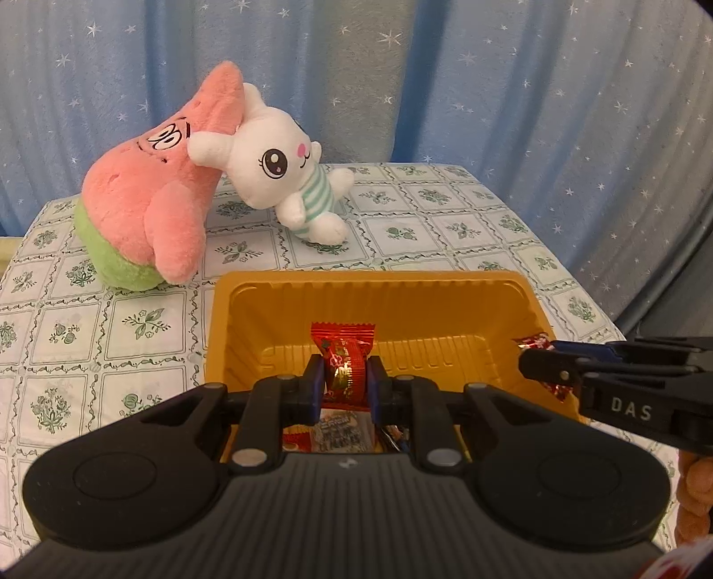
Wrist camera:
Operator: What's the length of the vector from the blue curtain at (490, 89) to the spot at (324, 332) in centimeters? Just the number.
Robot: 60.6
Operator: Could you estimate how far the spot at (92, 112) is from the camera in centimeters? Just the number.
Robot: 46.1
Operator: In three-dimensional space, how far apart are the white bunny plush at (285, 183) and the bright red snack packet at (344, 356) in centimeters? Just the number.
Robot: 21.3
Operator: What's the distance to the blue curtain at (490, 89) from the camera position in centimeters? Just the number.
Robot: 51.9
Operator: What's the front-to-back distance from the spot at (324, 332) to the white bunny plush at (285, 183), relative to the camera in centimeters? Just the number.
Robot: 14.9
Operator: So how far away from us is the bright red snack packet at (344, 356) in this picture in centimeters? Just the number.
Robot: 15.1
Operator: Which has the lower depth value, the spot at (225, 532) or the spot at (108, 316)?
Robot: spot at (225, 532)
